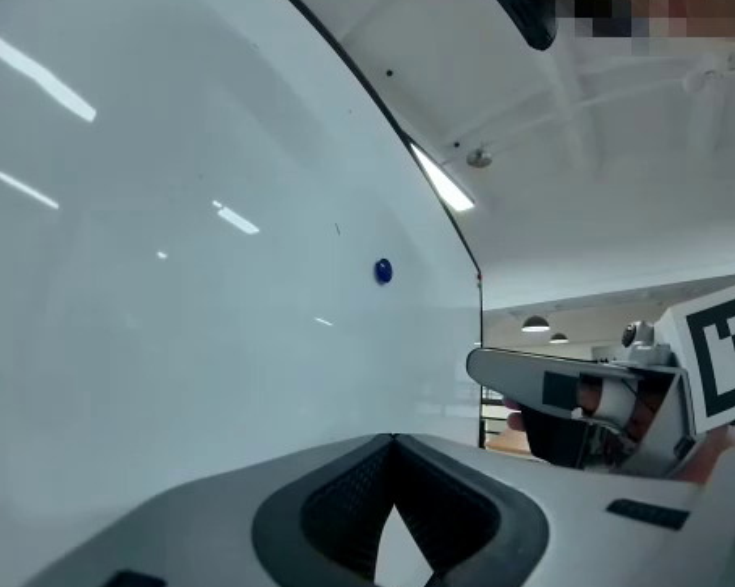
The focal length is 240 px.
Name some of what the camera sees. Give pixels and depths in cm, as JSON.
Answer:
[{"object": "magnet", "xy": [381, 272], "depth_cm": 29.1}]

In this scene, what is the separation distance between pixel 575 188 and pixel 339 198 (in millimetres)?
3636

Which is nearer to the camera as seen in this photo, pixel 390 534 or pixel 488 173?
pixel 390 534

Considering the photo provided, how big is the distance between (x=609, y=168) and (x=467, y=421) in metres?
3.523

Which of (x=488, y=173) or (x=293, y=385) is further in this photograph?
(x=488, y=173)

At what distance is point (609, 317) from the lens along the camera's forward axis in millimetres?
4420

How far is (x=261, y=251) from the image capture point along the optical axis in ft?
0.564

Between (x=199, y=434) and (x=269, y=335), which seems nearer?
(x=199, y=434)

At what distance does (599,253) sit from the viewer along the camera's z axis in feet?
6.868

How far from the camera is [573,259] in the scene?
7.564ft

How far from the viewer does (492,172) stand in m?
2.549

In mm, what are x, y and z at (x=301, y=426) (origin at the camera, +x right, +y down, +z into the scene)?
(-55, 105, 179)

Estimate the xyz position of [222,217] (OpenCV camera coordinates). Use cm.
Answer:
(-9.5, -5.0, 15.0)

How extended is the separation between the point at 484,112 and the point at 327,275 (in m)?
2.788

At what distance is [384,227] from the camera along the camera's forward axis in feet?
1.036

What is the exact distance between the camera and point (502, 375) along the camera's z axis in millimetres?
136

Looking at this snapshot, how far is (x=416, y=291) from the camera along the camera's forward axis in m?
0.380

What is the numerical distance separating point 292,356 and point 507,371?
155mm
